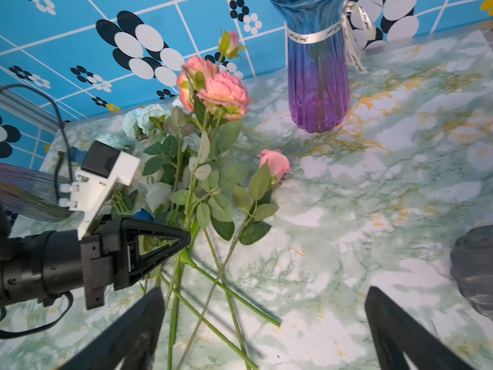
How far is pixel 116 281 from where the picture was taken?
22.7 cm

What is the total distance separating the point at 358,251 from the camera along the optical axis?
292mm

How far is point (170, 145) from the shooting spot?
15.56 inches

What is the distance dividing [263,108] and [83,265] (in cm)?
38.8

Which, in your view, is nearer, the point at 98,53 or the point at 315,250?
the point at 315,250

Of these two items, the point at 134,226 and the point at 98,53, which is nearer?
the point at 134,226

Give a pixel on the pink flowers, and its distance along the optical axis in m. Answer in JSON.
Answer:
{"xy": [223, 93], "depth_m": 0.235}

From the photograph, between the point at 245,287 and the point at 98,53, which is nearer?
the point at 245,287

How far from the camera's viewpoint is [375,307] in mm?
79

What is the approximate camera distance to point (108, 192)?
22.1cm

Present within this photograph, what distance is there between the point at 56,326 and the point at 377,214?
0.605m

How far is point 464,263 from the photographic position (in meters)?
0.231

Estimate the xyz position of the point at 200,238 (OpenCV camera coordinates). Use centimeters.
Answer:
(-8.0, 9.0, 37.9)

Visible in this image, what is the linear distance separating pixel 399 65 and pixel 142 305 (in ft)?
1.702

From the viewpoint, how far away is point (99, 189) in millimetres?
220

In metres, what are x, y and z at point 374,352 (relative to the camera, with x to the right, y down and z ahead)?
(0.157, 0.193, 0.248)

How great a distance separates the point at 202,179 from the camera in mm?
270

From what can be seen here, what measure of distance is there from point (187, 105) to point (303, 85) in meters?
0.171
